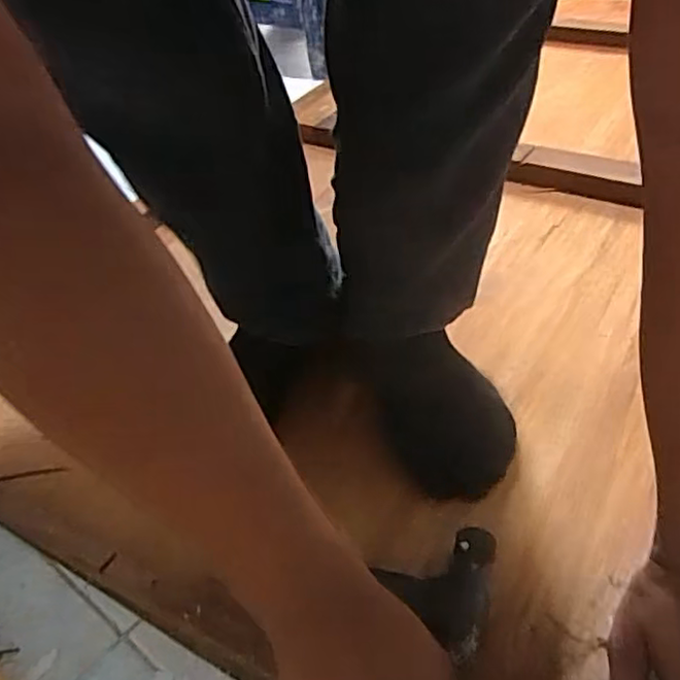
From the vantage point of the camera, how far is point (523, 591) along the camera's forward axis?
451 millimetres

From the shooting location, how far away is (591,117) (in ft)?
3.265

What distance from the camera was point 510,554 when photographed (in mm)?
474

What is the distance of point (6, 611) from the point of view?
0.518 meters

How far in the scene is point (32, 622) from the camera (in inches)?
20.00

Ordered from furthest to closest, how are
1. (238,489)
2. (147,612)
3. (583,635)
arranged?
(147,612)
(583,635)
(238,489)

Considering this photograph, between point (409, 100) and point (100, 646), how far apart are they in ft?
1.420

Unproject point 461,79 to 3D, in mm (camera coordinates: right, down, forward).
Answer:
(72, -151, 385)

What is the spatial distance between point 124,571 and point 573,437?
0.368 metres

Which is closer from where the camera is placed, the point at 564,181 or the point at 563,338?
the point at 563,338

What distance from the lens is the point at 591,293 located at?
0.680 metres

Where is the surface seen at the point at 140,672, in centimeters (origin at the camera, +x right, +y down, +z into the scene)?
(-13.6, 23.1, 46.3)

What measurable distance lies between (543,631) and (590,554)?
0.070 m

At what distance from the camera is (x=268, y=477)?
318 mm

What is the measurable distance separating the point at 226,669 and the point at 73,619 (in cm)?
13.1

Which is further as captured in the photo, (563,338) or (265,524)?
(563,338)

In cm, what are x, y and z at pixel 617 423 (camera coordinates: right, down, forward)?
(24.1, 7.3, 54.4)

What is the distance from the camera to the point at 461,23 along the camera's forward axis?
0.363m

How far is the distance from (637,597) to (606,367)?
10.98 inches

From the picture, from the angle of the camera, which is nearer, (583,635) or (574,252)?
(583,635)

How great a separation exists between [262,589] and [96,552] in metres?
0.233

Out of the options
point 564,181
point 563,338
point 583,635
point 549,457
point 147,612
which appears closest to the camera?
point 583,635

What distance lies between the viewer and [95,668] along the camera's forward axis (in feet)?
1.538
